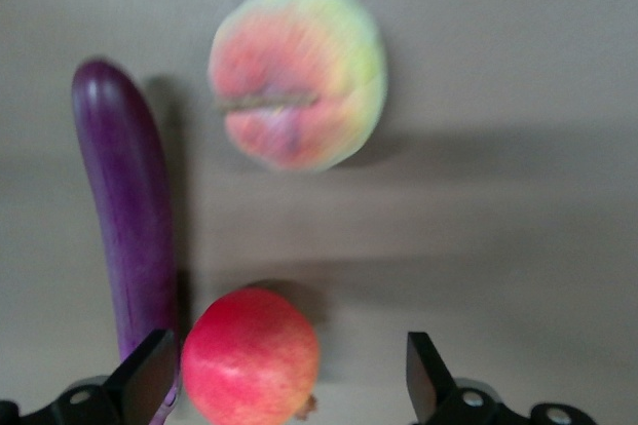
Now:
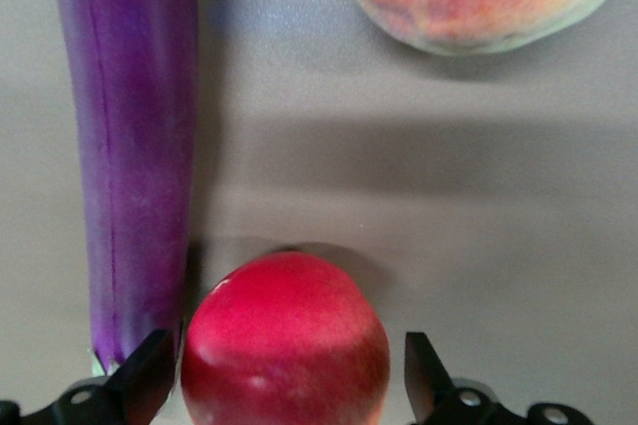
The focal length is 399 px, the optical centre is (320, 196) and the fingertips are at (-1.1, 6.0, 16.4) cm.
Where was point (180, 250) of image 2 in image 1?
[171, 295]
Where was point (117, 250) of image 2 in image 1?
[131, 301]
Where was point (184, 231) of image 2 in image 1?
[172, 282]
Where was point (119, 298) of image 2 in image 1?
[135, 331]
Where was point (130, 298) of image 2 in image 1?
[142, 330]
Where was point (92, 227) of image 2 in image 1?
[115, 288]
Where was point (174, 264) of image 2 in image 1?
[168, 304]
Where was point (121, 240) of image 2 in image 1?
[132, 294]
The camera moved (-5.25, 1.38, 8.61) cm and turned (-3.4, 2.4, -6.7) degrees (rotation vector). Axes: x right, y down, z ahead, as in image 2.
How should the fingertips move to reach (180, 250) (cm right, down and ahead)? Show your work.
In image 1: (171, 295)
Lens distortion: small
With the camera's turn undone = (171, 295) rotated by (3.4, -2.4, 6.7) degrees = (144, 253)
Parallax in x = 144 - 180 = -36 px
Pixels from centre = 144 - 320 = -176 px
Depth = (focal length · move right - pixels from centre · move ahead) / parallax = (399 · (-5.25) - (-176) · 8.61) / (-36) = (-2094.75 - (-1515.36)) / (-36) = -579.39 / (-36) = 16.1 cm
Right of the camera = (x - centre x) · depth / focal length = (180 - 320) · 16.1 / 399 = -5.6 cm
Down from the camera = (y - centre y) · depth / focal length = (250 - 196) · 16.1 / 399 = 2.2 cm
Offset = (right, down, depth) - fingertips = (-5.6, 2.2, 16.1) - (-1.1, 6.0, 16.4) = (-4.5, -3.8, -0.3) cm
Between the fingers? no
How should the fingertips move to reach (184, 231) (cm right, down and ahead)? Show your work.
In image 1: (172, 282)
Lens distortion: small
With the camera's turn undone = (172, 282) rotated by (3.4, -2.4, 6.7) degrees = (146, 240)
Parallax in x = 146 - 184 = -38 px
Pixels from centre = 146 - 320 = -174 px
Depth = (focal length · move right - pixels from centre · move ahead) / parallax = (399 · (-5.25) - (-174) · 8.61) / (-38) = (-2094.75 - (-1498.14)) / (-38) = -596.61 / (-38) = 15.7 cm
Right of the camera = (x - centre x) · depth / focal length = (184 - 320) · 15.7 / 399 = -5.4 cm
Down from the camera = (y - centre y) · depth / focal length = (231 - 196) · 15.7 / 399 = 1.4 cm
Offset = (right, down, depth) - fingertips = (-5.4, 1.4, 15.7) - (-1.1, 6.0, 16.4) = (-4.3, -4.6, -0.7) cm
Between the fingers? no
